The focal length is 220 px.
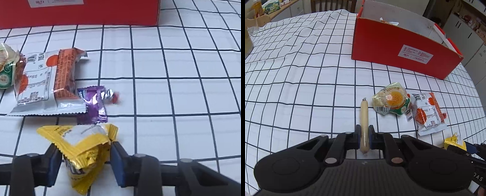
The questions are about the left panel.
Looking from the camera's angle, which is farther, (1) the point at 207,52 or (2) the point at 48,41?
(2) the point at 48,41

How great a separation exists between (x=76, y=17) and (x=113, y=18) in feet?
0.171

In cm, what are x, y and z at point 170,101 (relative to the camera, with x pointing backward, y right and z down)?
(-21.7, 5.1, 0.3)

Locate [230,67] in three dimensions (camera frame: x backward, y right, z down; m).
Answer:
(-0.242, 0.138, -0.037)

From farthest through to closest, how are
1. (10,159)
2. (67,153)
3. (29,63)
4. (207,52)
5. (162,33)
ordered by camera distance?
1. (162,33)
2. (207,52)
3. (29,63)
4. (10,159)
5. (67,153)

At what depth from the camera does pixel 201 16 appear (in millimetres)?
305

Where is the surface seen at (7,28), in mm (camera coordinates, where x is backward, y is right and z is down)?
(-305, -182, -115)

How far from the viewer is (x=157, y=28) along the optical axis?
286mm

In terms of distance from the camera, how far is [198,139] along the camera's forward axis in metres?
0.191

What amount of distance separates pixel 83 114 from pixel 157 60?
0.373 ft

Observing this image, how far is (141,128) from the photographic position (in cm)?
19.9

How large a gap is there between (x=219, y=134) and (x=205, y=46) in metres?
0.124

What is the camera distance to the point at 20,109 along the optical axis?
18.9 centimetres

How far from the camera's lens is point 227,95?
0.218 meters

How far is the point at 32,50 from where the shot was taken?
0.271 metres

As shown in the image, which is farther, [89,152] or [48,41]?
[48,41]

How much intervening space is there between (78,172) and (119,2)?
8.50 inches

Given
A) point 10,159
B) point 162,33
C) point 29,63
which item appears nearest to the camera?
point 10,159

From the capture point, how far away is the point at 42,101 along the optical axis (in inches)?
7.36

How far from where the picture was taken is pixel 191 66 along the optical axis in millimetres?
244

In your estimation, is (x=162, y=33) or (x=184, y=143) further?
(x=162, y=33)

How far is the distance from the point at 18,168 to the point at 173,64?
210 mm

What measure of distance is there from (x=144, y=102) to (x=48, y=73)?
0.099 m
